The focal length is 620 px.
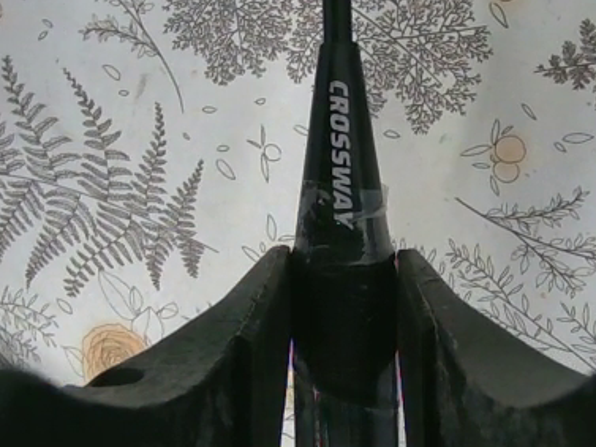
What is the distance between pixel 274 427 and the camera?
0.102 m

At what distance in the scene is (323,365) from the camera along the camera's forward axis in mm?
136

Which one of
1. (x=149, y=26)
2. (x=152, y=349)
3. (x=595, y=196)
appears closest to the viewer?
(x=152, y=349)

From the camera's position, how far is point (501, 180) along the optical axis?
208 millimetres

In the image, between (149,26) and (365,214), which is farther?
(149,26)

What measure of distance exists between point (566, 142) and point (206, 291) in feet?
0.495

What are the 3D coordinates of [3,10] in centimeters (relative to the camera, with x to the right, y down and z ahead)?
(-11.9, -8.7, 25.5)

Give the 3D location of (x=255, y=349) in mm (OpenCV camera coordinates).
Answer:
(-6, 18, 91)

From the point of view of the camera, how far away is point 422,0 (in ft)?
0.656

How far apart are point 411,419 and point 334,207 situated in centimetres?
5.0

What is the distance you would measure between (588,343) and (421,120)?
98 mm

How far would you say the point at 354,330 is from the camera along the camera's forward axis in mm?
134

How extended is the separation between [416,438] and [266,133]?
156 mm

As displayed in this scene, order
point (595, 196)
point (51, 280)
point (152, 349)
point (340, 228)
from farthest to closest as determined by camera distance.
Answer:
1. point (51, 280)
2. point (595, 196)
3. point (340, 228)
4. point (152, 349)

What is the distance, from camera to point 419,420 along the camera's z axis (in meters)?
0.089

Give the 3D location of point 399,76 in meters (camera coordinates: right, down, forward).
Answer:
(0.035, -0.051, 0.210)

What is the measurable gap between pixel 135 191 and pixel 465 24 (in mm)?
145

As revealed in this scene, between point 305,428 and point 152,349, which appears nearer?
point 152,349

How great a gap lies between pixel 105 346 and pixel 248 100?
13.3 centimetres

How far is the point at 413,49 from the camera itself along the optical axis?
205 millimetres

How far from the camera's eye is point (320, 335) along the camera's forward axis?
0.446 ft

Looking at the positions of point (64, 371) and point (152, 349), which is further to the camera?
point (64, 371)

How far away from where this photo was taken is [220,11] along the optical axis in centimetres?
22.5
